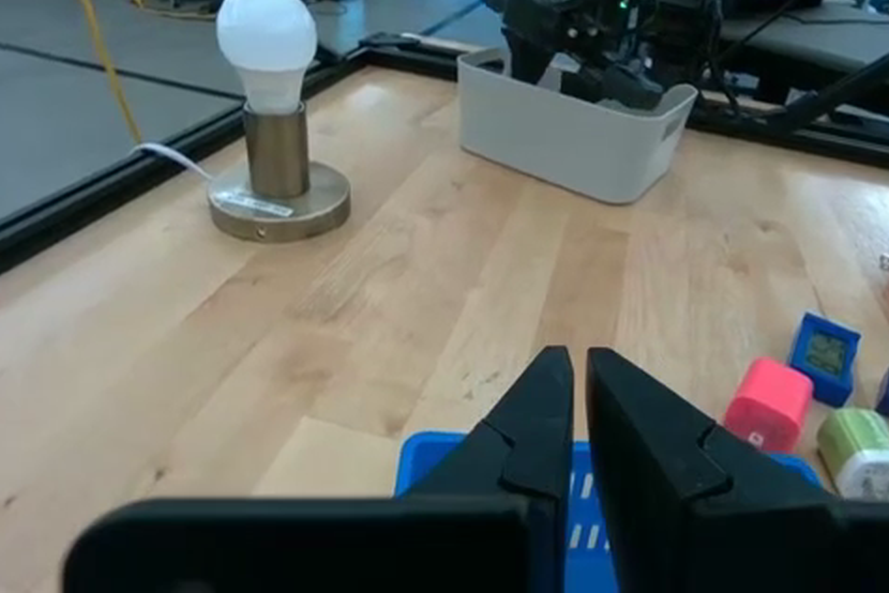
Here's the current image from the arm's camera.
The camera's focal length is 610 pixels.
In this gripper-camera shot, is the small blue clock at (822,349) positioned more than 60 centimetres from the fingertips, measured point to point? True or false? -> False
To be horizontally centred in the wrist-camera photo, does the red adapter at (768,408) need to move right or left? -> left
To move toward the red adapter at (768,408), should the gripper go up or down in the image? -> down
